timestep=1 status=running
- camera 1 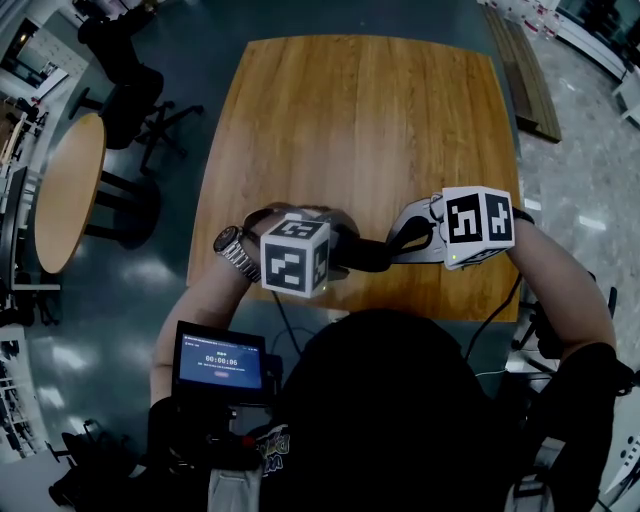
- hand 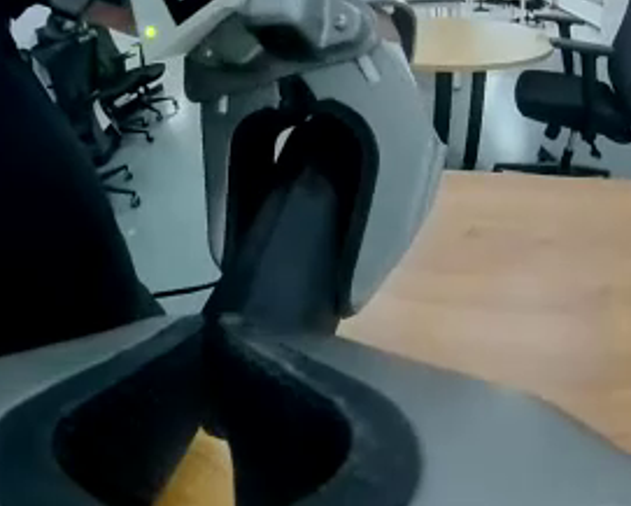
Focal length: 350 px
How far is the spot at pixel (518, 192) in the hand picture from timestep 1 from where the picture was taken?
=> 60.4 cm
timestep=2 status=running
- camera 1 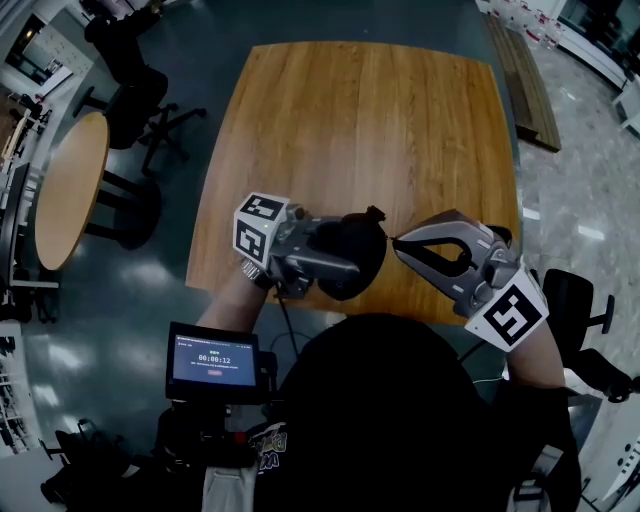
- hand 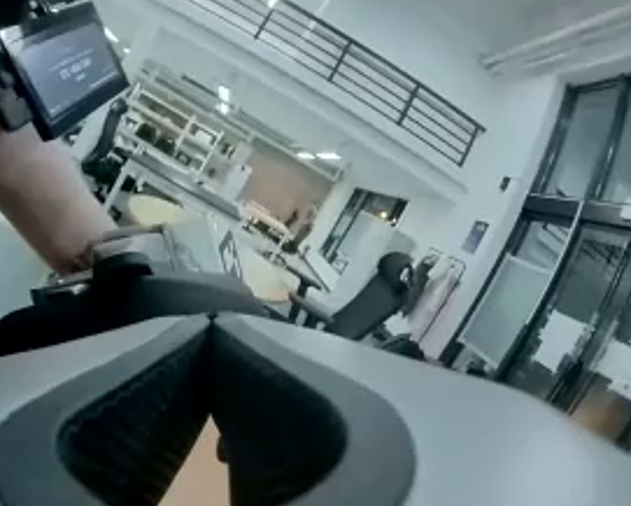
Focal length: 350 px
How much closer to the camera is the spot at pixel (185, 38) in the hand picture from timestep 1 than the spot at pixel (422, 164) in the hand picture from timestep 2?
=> 461.4 cm
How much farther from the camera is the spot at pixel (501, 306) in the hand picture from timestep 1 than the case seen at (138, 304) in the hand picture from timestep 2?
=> 31.4 cm
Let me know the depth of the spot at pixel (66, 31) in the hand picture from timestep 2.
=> 18.6 cm
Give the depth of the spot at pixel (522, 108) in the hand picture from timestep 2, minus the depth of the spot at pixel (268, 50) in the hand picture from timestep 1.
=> 410.1 cm
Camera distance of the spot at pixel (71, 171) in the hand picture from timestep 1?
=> 19.2 cm
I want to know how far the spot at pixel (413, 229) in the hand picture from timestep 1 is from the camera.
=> 13.9 cm
